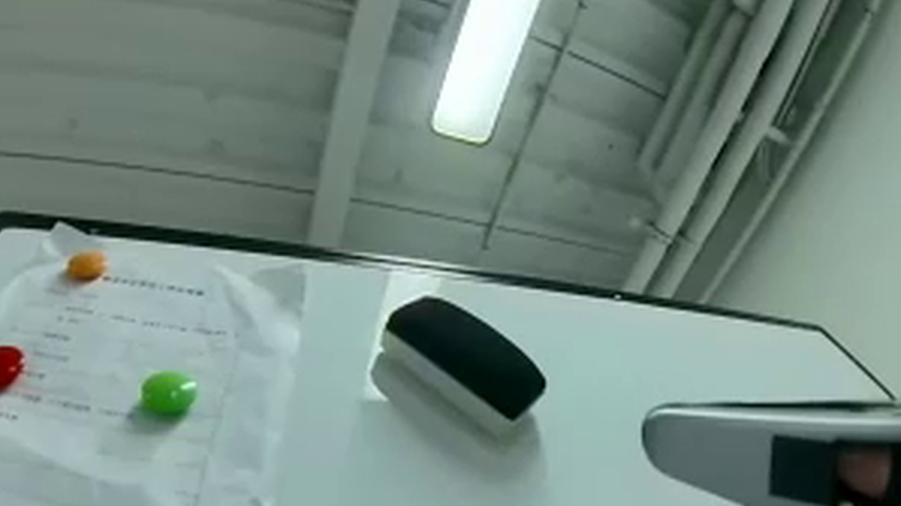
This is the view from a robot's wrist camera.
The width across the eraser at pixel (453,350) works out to 2.2 inches.
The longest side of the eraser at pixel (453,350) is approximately 4.3 inches.
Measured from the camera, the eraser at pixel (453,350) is 11.5 inches away.
